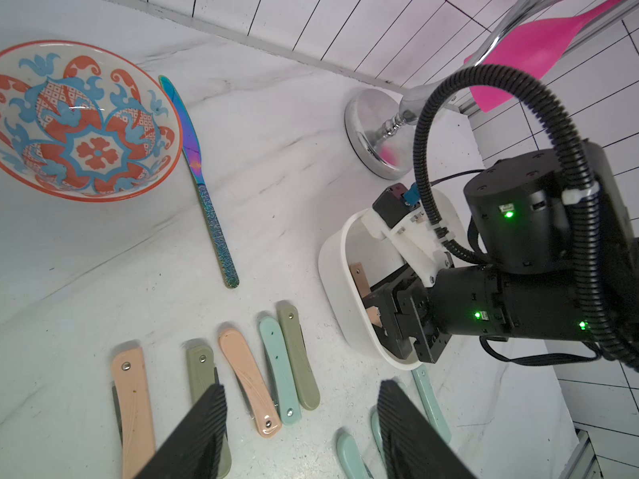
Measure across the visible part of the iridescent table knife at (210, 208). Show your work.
Physical size ≈ 22.3 cm
Endpoints: (168, 79), (236, 286)
Size in the image = √((236 − 168)² + (286 − 79)²) = 218 px
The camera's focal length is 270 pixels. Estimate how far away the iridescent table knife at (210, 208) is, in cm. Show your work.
Distance from the camera = focal length × physical size ÷ size in the image = 270 × 22.3 ÷ 218 = 27.6 cm
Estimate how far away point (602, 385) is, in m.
0.526
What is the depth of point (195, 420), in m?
0.074
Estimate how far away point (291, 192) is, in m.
0.340
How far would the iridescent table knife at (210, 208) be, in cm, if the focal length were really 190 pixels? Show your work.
Distance from the camera = focal length × physical size ÷ size in the image = 190 × 22.3 ÷ 218 = 19.4 cm
